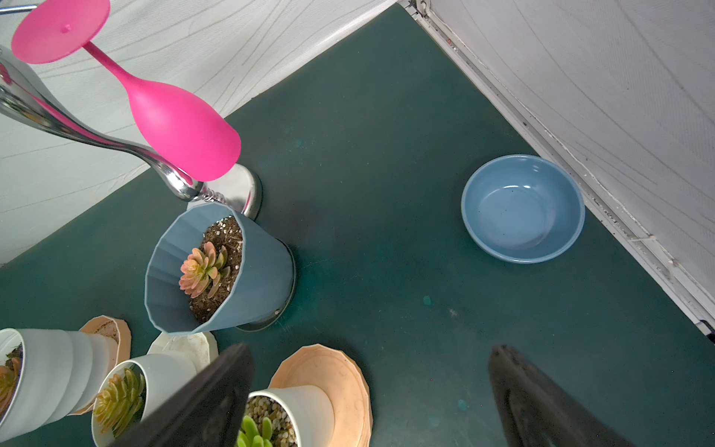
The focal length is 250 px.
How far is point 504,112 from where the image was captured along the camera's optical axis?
0.367m

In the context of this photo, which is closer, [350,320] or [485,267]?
[485,267]

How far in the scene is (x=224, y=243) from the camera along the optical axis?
0.317m

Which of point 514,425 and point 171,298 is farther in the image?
point 171,298

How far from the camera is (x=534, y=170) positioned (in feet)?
0.968

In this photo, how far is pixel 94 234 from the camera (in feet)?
1.794

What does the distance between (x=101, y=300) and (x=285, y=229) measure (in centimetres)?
39.9

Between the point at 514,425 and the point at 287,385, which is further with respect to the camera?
the point at 287,385

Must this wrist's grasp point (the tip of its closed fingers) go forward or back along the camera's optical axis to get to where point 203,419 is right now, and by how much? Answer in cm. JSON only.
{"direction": "back", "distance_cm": 2.4}

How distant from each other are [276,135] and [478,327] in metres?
0.448

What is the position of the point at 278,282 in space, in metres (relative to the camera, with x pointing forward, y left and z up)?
(0.328, 0.106, -0.075)

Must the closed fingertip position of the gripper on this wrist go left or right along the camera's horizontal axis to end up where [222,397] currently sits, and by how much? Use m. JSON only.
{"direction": "left", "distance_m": 0.049}

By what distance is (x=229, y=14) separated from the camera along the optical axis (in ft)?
1.453

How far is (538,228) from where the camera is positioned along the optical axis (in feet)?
0.971

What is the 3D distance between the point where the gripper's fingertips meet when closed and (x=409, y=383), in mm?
240

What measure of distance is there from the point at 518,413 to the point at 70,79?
73.0 cm

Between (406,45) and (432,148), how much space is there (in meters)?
0.219

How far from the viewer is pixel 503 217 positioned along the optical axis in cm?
31.3

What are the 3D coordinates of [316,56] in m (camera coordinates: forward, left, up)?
(0.526, 0.091, 0.322)

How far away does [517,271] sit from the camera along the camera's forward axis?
0.297 meters

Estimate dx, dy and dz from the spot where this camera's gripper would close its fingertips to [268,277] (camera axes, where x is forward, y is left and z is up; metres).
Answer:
(0.211, 0.116, -0.014)

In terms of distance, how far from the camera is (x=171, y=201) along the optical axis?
0.513m

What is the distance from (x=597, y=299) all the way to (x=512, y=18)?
0.344 meters

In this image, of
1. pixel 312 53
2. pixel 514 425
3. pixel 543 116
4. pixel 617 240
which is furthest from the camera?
pixel 312 53

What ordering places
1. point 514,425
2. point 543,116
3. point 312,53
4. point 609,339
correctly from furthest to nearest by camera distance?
1. point 312,53
2. point 543,116
3. point 609,339
4. point 514,425

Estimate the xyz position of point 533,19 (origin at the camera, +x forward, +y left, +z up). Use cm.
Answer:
(30.9, -21.4, 23.2)

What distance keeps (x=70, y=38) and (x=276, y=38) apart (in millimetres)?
377
